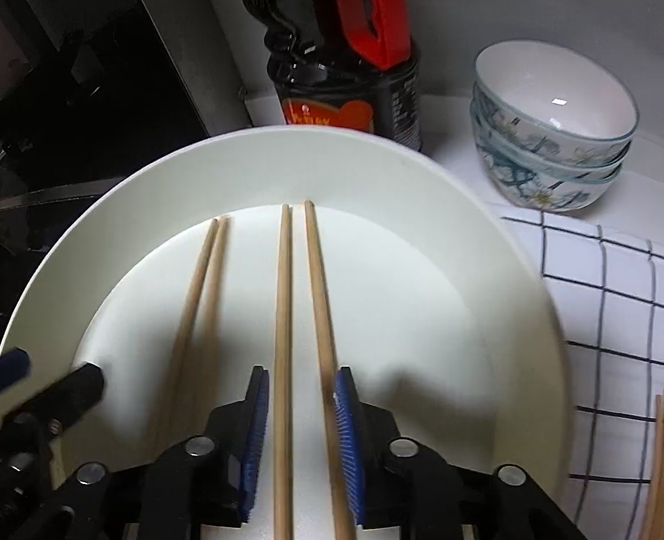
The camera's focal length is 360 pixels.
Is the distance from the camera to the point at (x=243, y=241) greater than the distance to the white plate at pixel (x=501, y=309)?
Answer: yes
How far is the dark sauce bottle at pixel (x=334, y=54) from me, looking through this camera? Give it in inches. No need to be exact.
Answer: 7 inches
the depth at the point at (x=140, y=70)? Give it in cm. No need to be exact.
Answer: 22 centimetres
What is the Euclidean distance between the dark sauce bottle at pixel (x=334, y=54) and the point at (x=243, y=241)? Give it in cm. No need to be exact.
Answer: 13 centimetres
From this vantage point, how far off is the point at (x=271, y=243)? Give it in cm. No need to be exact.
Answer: 22 centimetres
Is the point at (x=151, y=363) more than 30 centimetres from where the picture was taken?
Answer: no
